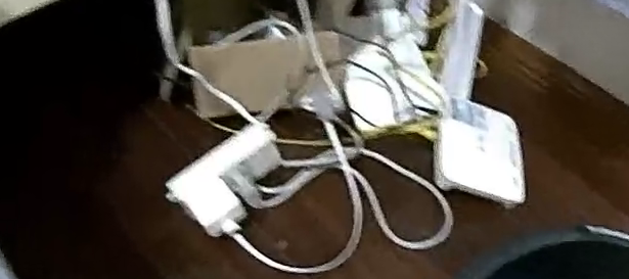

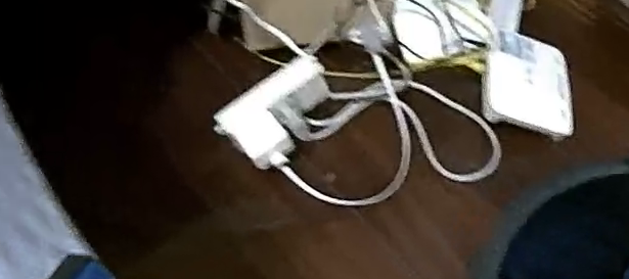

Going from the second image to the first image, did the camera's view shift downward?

no

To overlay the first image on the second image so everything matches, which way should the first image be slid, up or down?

up

